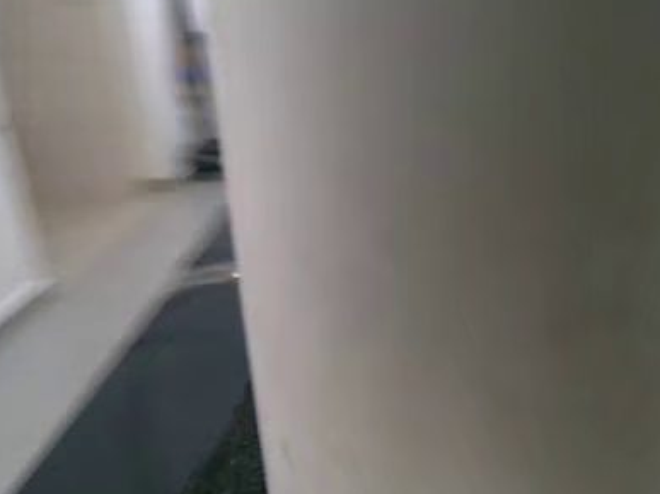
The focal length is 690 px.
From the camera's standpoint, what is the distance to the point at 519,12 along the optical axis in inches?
1.80

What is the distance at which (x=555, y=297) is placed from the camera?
0.164ft

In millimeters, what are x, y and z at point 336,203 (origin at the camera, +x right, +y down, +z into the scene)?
(1, -3, 54)

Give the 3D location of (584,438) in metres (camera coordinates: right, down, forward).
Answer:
(0.020, 0.015, 0.053)

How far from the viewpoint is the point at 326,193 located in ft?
0.177

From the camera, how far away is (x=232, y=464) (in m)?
0.073

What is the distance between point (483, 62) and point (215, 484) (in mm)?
49

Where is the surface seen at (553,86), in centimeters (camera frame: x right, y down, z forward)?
(1.6, -1.1, 4.7)

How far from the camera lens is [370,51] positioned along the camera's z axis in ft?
0.156

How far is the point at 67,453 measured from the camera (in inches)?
17.12

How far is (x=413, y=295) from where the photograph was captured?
0.052 meters

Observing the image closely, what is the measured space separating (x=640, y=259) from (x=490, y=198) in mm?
12

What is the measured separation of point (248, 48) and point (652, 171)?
3.2cm

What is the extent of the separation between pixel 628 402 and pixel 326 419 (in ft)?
0.081

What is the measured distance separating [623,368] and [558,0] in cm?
2.7

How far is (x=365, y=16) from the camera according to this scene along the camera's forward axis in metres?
0.047

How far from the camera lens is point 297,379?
5.9 cm
